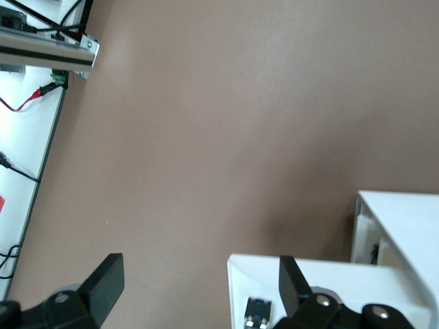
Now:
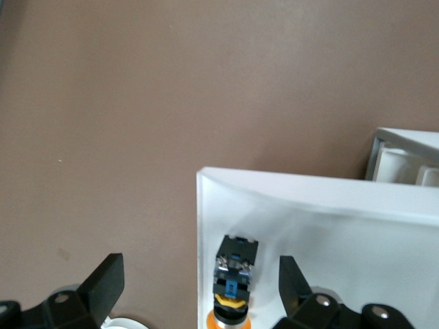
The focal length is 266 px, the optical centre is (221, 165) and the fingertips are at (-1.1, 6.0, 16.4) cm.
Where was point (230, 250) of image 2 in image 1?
[252, 310]
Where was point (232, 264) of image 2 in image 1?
[256, 321]
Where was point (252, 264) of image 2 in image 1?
[268, 320]
